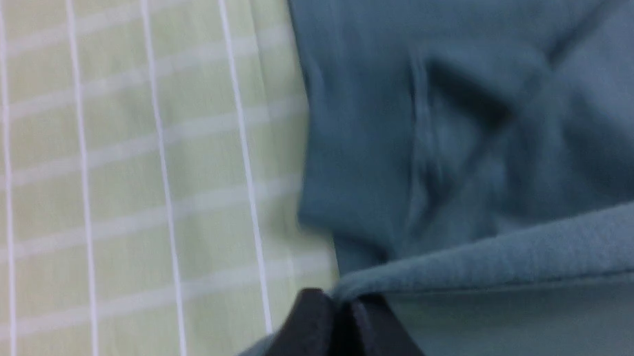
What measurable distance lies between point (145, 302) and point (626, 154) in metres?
0.250

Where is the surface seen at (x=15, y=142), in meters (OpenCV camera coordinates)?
(-0.183, -0.022, 0.384)

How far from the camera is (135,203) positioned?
35.4cm

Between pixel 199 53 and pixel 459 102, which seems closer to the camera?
pixel 459 102

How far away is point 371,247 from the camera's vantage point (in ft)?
1.003

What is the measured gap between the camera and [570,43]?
0.310 m

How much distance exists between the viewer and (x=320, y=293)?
0.367 feet

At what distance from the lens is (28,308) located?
1.150ft

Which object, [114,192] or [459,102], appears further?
[114,192]

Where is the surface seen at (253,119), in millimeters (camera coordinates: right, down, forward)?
(-36, -33, 351)

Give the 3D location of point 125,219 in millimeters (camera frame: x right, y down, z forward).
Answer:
(-107, 23, 353)

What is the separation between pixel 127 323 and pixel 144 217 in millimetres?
58

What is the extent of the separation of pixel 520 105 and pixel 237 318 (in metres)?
0.177

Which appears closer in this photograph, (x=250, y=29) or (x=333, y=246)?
(x=333, y=246)

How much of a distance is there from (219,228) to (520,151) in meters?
0.160

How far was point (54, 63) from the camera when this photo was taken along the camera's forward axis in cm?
39.3

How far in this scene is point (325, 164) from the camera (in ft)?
1.064

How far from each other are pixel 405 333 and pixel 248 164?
10.07 inches

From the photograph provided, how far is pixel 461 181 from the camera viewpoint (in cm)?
30.1

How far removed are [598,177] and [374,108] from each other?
113 millimetres

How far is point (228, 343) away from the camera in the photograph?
12.53 inches
